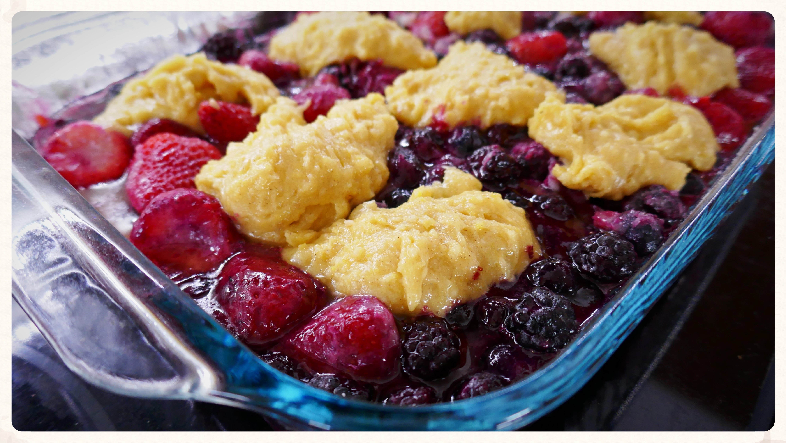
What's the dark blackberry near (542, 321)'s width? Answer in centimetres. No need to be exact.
Approx. 2 centimeters
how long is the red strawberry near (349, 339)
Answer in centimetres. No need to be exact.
Approx. 4 centimeters
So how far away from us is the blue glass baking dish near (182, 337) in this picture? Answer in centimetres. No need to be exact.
Approx. 19 centimeters
